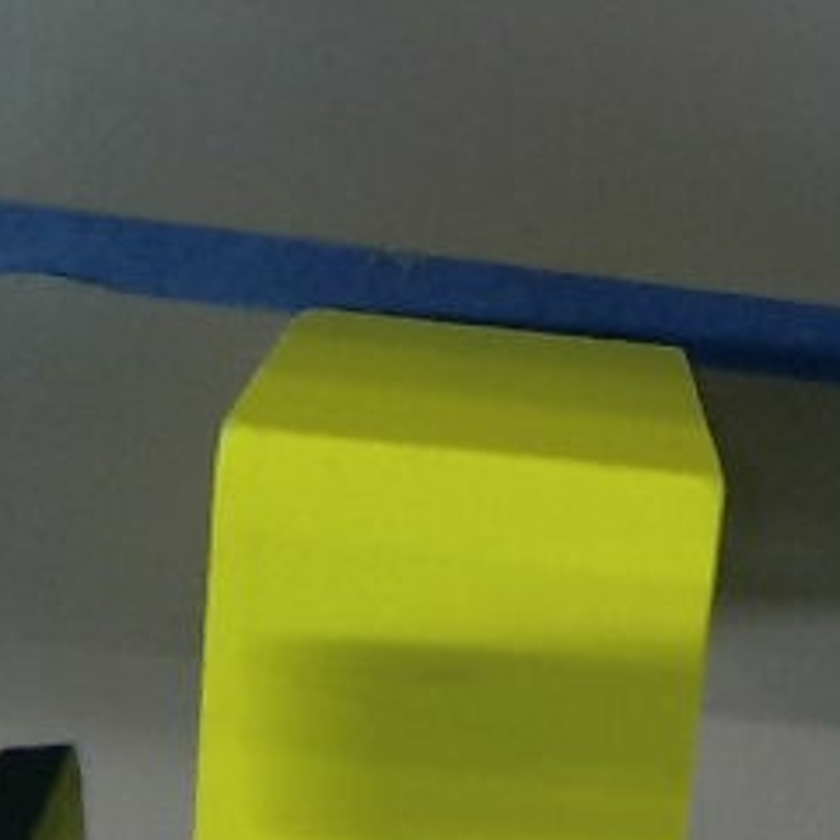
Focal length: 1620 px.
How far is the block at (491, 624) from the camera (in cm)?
16.0
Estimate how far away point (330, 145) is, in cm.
20.6
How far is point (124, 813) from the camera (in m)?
0.220
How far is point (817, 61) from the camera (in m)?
0.200
